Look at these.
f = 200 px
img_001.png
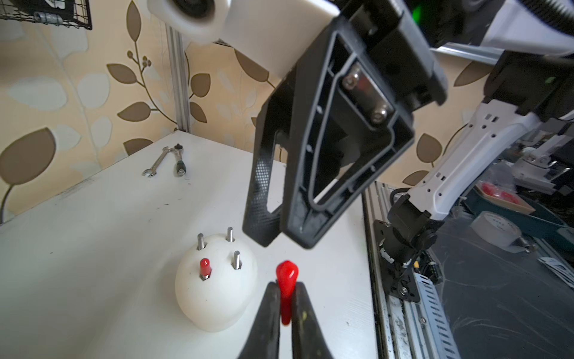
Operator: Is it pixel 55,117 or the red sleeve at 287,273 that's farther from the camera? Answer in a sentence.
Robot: Comparing how far pixel 55,117 and the red sleeve at 287,273 are from the camera, the farther is pixel 55,117.
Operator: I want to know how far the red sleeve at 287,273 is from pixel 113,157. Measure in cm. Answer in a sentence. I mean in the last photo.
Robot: Pixel 113,157 lies at a distance from the red sleeve at 287,273 of about 68.8cm.
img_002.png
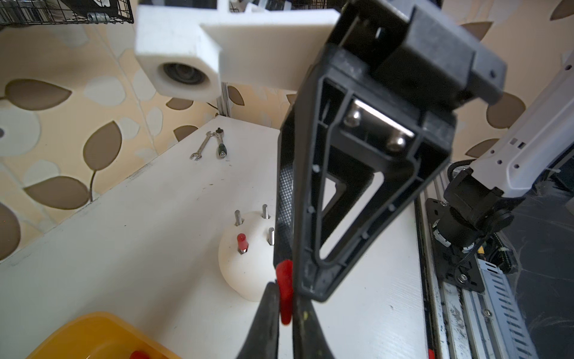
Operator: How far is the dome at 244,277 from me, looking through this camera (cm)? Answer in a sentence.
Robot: As far as I can tell, the dome at 244,277 is 26.2cm from the camera.
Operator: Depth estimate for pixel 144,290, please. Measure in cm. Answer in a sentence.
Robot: The distance from the camera to pixel 144,290 is 33.0cm.
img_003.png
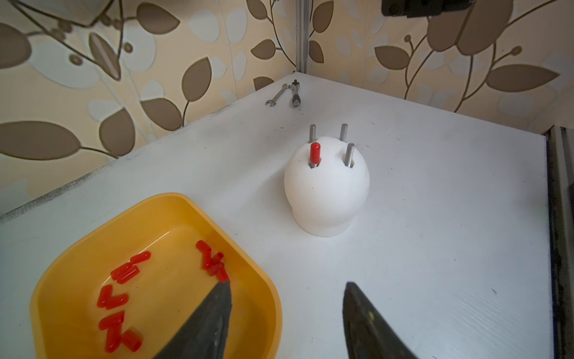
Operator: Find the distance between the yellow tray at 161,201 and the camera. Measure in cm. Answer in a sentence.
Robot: The yellow tray at 161,201 is at a depth of 28.2cm.
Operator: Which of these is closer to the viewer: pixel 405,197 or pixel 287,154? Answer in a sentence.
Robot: Weighing pixel 405,197 against pixel 287,154 for camera distance, the nearer is pixel 405,197.
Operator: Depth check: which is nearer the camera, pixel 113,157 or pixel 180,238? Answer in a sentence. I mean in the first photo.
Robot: The nearer to the camera, of pixel 113,157 and pixel 180,238, is pixel 180,238.
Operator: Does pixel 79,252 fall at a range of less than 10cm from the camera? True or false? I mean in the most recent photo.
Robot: False.
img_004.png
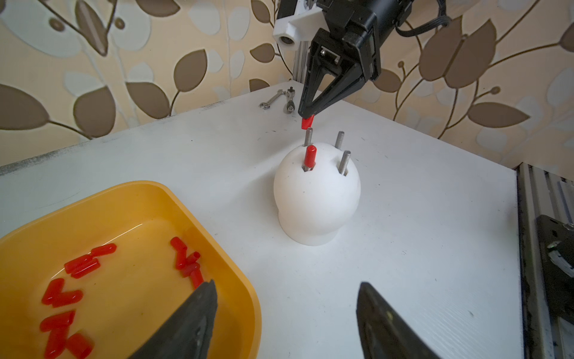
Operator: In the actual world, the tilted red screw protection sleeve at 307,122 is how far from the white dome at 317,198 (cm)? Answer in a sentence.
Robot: The straight-line distance between the tilted red screw protection sleeve at 307,122 and the white dome at 317,198 is 10.5cm.
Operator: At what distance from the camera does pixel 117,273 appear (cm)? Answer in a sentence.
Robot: From where the picture was taken, pixel 117,273 is about 23.3cm away.
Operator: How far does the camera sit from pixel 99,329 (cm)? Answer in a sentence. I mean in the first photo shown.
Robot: Relative to the camera, pixel 99,329 sits at a depth of 28.2cm.
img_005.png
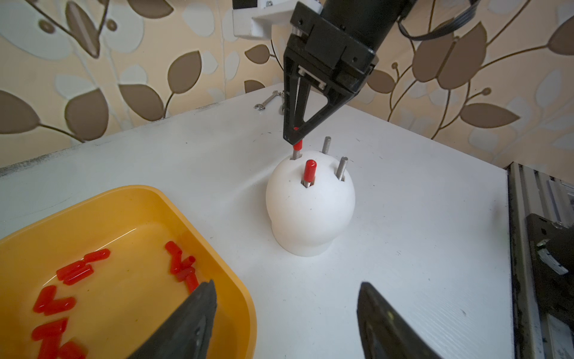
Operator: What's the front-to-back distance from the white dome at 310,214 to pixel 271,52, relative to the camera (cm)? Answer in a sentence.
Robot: Measured from the camera, pixel 271,52 sits behind the white dome at 310,214 by 46.6cm.
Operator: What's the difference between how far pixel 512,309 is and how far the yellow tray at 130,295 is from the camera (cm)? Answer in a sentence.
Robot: How much farther pixel 512,309 is than the yellow tray at 130,295 from the camera: 3.3cm.
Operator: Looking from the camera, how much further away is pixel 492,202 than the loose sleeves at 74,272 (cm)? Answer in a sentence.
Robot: Relative to the loose sleeves at 74,272, pixel 492,202 is further back by 16.9cm.
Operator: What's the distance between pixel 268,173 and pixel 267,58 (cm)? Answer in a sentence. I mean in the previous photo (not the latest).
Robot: The real-world distance between pixel 268,173 and pixel 267,58 is approximately 47.5cm.
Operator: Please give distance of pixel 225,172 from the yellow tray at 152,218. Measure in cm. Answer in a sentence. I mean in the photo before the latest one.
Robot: The estimated distance from the yellow tray at 152,218 to pixel 225,172 is 13.5cm.
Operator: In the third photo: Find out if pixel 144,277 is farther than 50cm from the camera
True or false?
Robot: False.
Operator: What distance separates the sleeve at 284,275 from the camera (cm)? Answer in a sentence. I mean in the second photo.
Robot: The sleeve at 284,275 sits 9.3cm from the camera.
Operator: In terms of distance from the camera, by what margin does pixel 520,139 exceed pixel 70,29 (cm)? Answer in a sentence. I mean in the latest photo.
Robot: Pixel 520,139 sits deeper in the scene than pixel 70,29, by 14.9cm.
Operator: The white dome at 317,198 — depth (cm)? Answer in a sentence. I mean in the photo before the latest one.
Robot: The camera sees the white dome at 317,198 at a depth of 22.1cm.
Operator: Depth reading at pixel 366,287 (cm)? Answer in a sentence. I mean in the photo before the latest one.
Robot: Looking through the camera, pixel 366,287 is about 8.8cm away.
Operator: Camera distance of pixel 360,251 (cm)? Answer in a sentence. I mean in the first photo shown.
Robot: Pixel 360,251 has a depth from the camera of 47.5cm.
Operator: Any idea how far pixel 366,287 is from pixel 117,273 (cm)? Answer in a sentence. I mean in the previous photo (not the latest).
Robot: A string stretched from pixel 366,287 to pixel 117,273 would measure 28.1cm.
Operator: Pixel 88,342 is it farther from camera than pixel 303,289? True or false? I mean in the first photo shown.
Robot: True.
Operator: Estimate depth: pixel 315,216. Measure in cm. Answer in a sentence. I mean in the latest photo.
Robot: Relative to the camera, pixel 315,216 sits at a depth of 22.7cm.
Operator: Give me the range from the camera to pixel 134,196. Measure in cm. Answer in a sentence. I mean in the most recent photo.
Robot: Seen from the camera, pixel 134,196 lies at a depth of 25.6cm.
